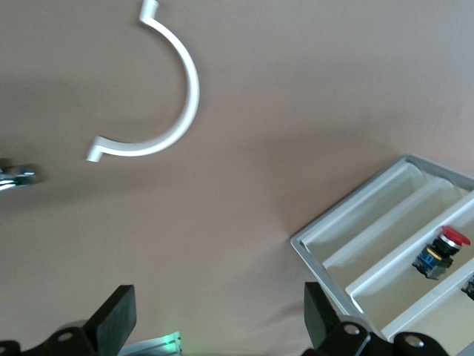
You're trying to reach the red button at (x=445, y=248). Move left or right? From what I can see, right.
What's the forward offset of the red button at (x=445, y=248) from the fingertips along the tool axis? 9.5 inches along the approach axis.
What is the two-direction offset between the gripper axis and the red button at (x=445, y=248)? It's 12.1 inches to the right and 2.2 inches down.
